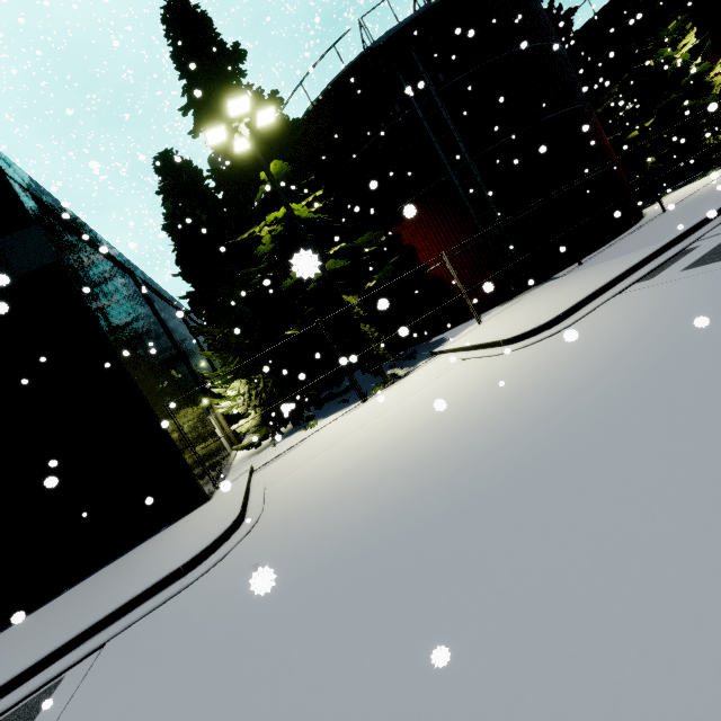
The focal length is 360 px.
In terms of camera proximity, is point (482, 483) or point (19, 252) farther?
point (19, 252)

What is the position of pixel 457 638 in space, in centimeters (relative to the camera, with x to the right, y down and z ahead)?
(71, 202, 263)

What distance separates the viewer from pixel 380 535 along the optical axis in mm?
4371

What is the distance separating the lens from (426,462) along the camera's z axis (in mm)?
5574

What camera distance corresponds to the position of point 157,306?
734 inches

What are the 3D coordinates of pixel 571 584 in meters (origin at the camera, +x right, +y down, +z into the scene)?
(1.49, 1.58, 2.54)

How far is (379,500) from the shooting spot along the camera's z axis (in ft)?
17.2

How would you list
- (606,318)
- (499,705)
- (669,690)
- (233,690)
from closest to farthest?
(669,690), (499,705), (233,690), (606,318)

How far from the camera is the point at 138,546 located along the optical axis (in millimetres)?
9336

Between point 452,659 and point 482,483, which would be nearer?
point 452,659

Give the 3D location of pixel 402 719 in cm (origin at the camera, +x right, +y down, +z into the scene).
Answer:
(27, 229, 230)

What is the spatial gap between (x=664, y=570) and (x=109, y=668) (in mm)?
6551

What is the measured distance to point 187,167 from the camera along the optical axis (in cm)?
1841

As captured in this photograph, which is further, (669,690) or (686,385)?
(686,385)

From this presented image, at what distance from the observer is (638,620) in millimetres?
2125

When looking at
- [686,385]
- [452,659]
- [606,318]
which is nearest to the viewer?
[452,659]

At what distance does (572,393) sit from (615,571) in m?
3.12

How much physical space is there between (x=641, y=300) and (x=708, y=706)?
24.4 feet

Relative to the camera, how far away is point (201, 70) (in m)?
13.8

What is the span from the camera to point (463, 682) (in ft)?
7.63

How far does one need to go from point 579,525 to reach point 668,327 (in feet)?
13.9

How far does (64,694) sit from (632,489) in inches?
294

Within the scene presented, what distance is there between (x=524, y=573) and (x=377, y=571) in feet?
5.08
